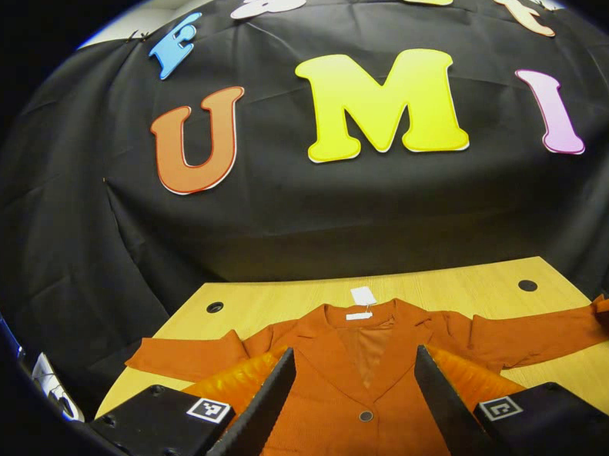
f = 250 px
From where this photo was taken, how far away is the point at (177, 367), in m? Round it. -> 0.40 m
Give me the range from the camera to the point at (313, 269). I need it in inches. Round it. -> 25 in
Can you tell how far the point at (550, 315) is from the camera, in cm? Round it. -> 26 cm
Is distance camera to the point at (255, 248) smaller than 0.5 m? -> Nope
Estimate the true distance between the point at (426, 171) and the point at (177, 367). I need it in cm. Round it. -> 71 cm
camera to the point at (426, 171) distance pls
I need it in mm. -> 442 mm
